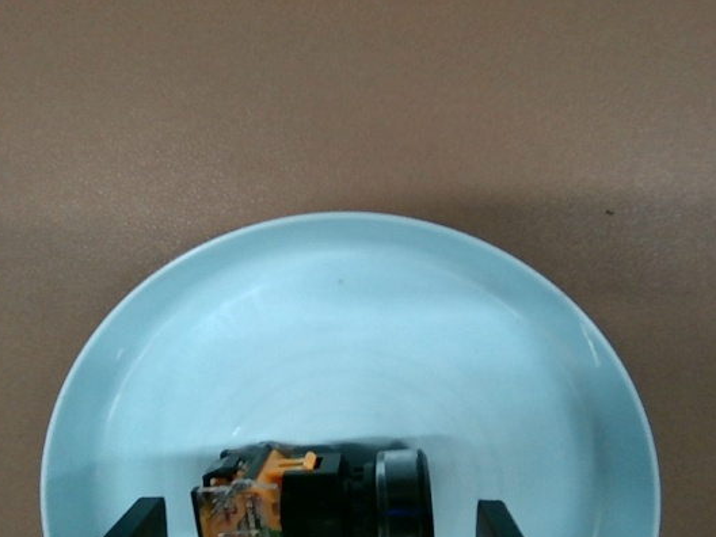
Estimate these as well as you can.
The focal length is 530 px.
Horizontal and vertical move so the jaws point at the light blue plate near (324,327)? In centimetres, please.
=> 0.1 cm to the right, then 6.3 cm up
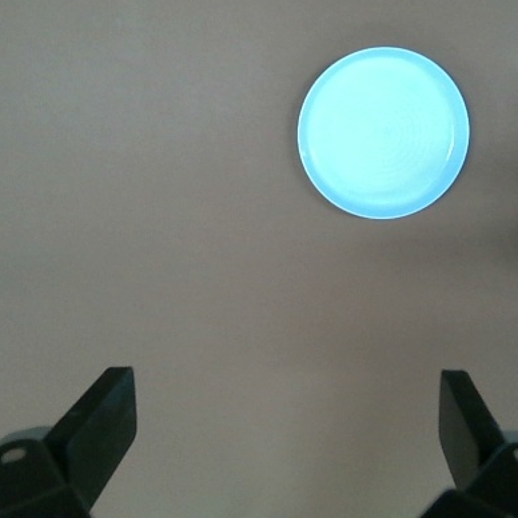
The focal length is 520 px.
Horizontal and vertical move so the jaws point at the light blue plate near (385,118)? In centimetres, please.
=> 8.2 cm to the right, then 12.0 cm up
